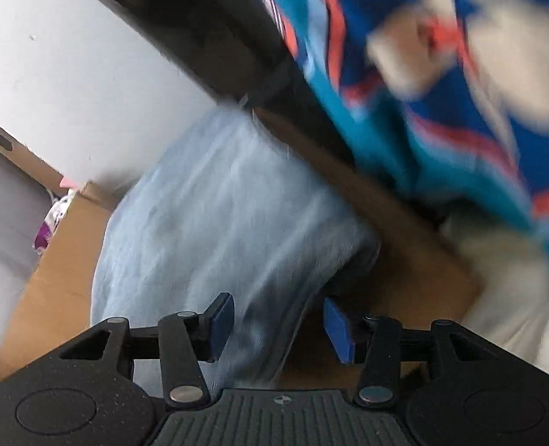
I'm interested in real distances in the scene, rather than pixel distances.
pixel 163,123–pixel 289,161 distance: 28.9 centimeters
pixel 316,185 distance to camera: 19.8 centimeters
closer: pixel 359,231 or pixel 163,123: Pixel 359,231
